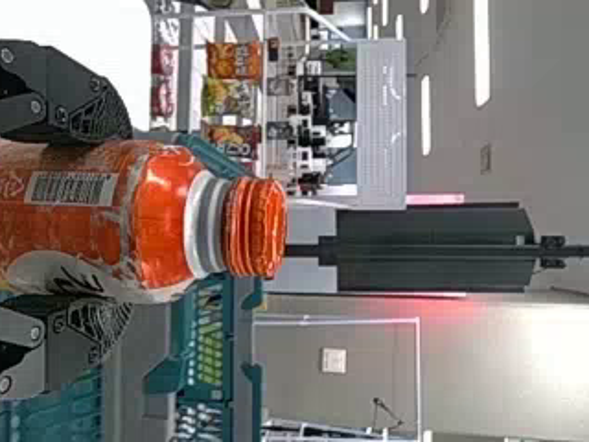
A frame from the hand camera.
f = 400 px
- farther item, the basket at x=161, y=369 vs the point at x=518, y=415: The point at x=518, y=415.
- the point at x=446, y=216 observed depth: 155 cm.
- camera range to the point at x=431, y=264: 150 cm.
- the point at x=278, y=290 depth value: 229 cm.
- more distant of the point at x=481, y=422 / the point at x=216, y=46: The point at x=481, y=422.
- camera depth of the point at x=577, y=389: 207 cm.
